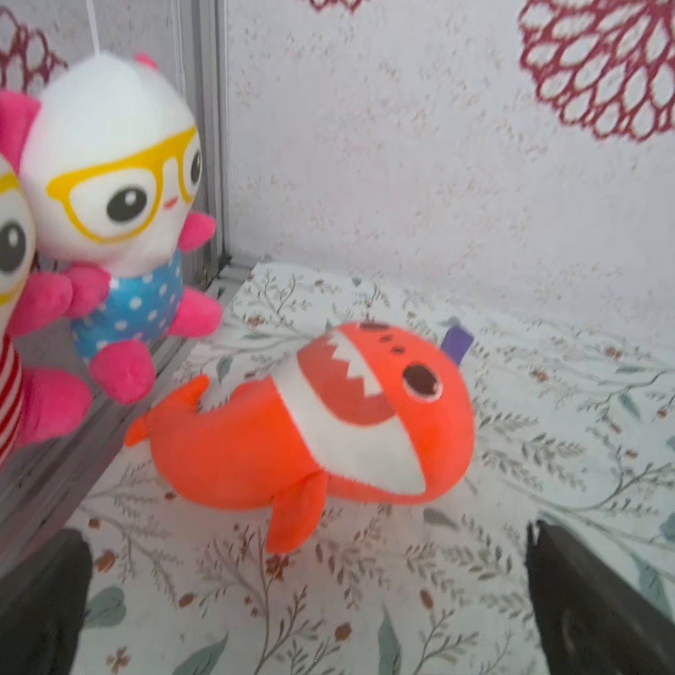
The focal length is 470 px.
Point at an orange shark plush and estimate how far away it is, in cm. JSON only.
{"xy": [356, 424], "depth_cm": 24.3}
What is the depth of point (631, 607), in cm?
6.9
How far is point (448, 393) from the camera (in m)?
0.258
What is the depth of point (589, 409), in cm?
37.3
